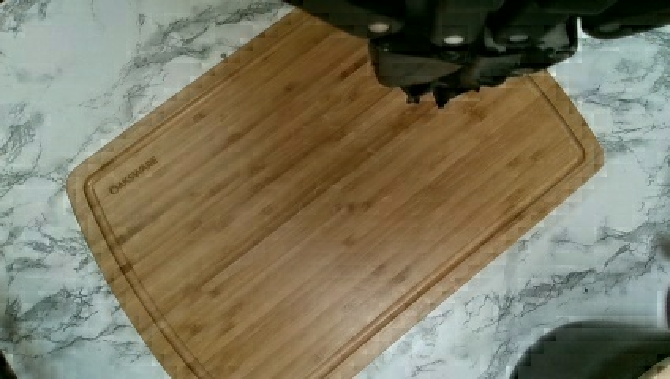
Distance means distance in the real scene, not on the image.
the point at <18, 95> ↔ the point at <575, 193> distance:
21 inches.
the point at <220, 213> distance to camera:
17 inches.
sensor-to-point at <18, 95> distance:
19 inches.
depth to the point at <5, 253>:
17 inches.
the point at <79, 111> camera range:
18 inches.
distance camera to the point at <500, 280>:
16 inches.
